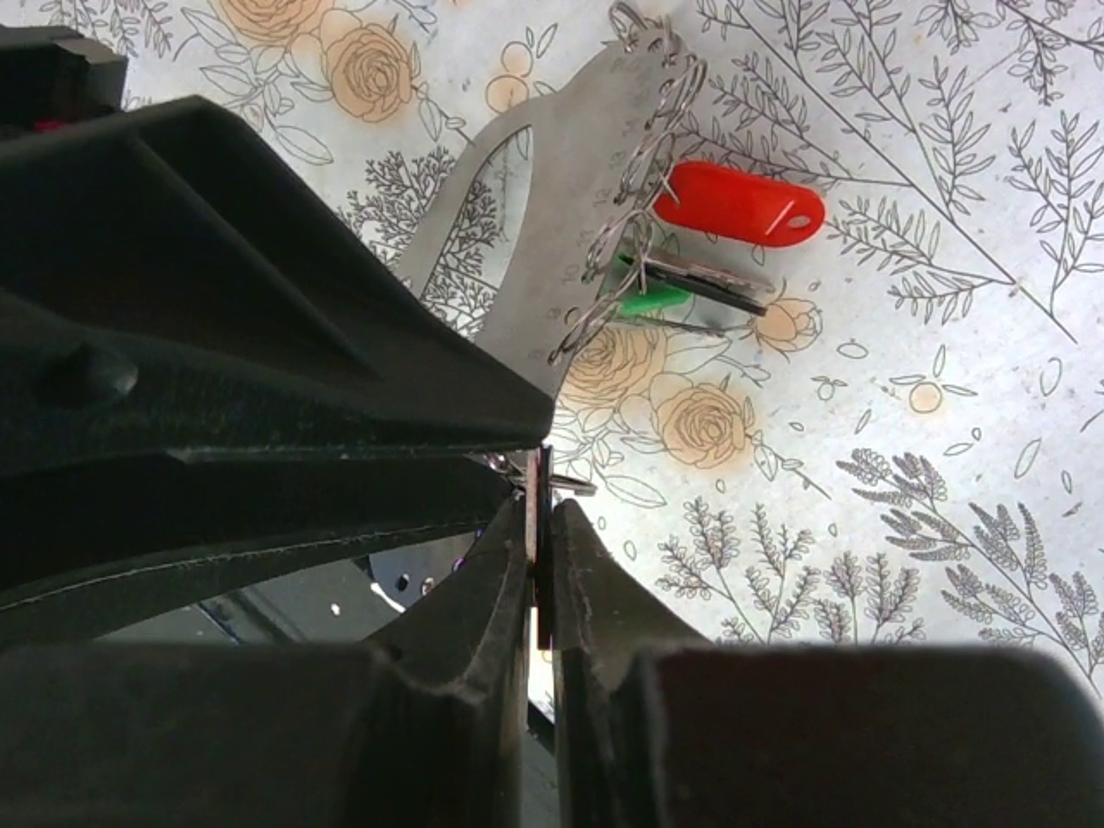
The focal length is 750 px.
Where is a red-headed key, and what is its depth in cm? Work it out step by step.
Position in the image: (739, 206)
Opposite edges: (733, 237), (748, 175)
Span in pixels = √((748 − 733)² + (237 − 175)²) = 64 px
Physical span ≈ 1.6 cm
Distance = focal length × physical span ÷ span in pixels = 750 × 1.6 ÷ 64 = 18.8 cm
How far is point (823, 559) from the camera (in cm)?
23.7
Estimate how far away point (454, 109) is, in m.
0.220
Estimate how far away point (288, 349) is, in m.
0.109
